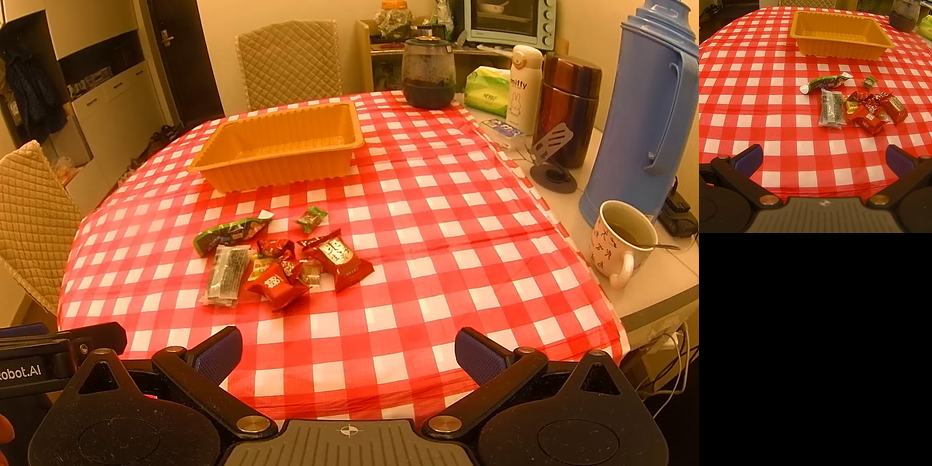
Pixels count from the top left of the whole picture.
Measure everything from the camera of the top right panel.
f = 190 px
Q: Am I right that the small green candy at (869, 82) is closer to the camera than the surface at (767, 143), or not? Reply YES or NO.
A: NO
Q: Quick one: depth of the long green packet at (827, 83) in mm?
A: Approx. 399 millimeters
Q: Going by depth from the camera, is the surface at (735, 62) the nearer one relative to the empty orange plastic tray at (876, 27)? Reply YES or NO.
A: YES
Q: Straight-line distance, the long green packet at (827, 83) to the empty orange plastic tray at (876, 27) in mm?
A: Approx. 308 millimeters
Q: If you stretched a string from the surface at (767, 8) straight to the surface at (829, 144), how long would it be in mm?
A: Approx. 704 millimeters
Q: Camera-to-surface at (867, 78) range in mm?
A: Approx. 434 millimeters
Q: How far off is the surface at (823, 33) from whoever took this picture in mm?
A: Approx. 596 millimeters
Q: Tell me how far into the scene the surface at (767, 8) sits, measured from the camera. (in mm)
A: Approx. 726 millimeters
